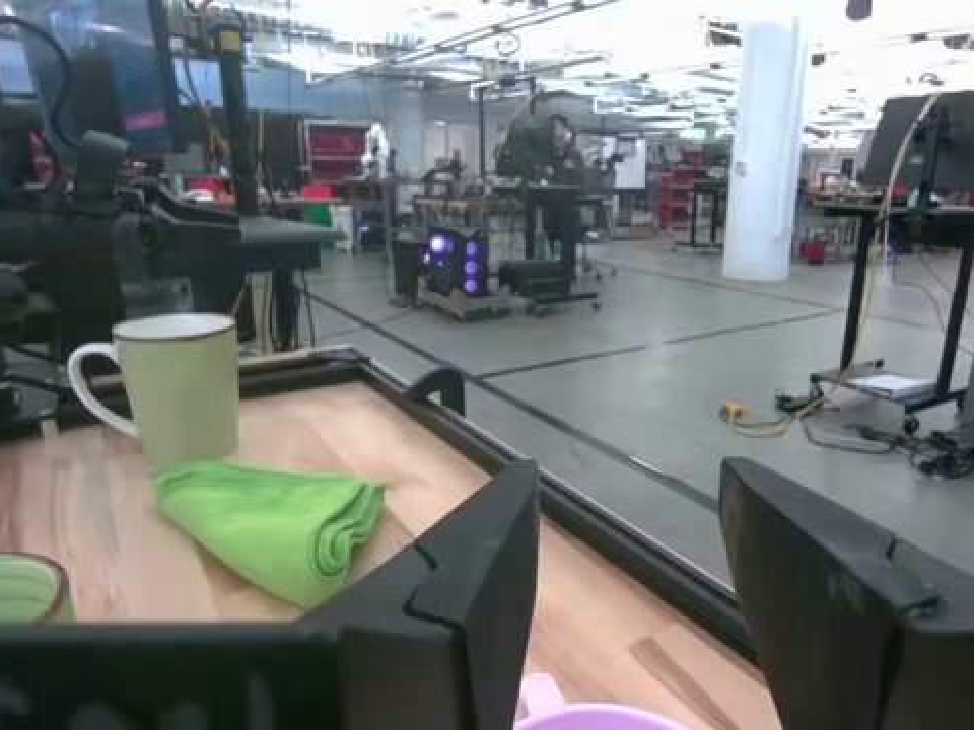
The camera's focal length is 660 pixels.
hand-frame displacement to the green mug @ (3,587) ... 227 millimeters to the left, 111 millimeters down, 108 millimeters forward
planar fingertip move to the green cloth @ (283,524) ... 192 millimeters to the left, 186 millimeters down
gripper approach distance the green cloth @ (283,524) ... 262 millimeters
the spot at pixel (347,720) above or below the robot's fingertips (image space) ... below
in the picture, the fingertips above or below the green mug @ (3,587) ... above
